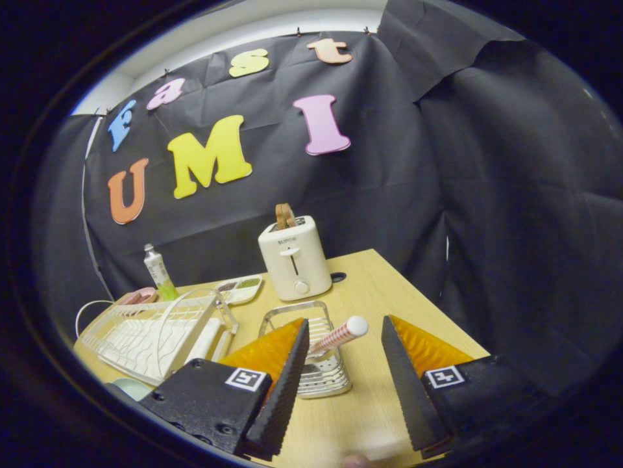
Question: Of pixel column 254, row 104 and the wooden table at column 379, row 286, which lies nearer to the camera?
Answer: wooden table at column 379, row 286

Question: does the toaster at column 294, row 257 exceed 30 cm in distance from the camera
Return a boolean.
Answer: True

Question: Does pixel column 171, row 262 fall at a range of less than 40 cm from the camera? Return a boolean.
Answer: False

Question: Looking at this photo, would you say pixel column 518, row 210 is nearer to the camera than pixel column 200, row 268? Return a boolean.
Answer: True

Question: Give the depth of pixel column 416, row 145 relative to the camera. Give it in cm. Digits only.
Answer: 67.2

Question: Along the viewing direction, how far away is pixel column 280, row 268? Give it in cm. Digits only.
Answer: 40.8

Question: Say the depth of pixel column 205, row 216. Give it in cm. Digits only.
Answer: 70.3

